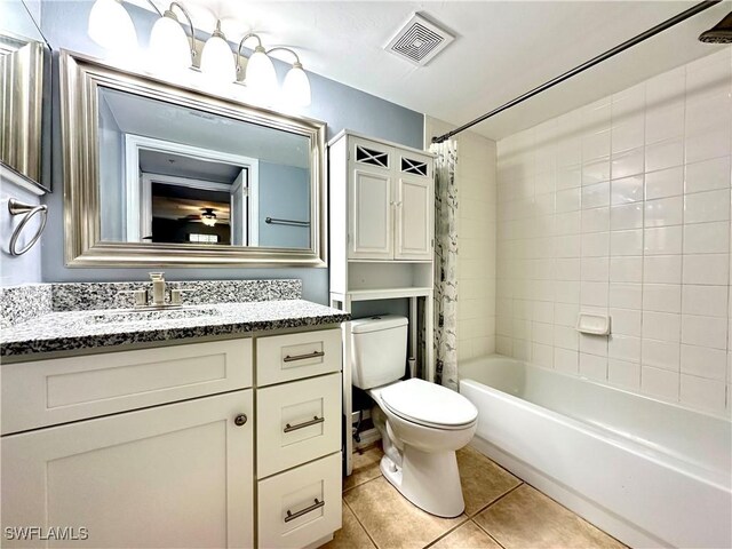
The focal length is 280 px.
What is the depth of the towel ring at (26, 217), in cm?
86.6
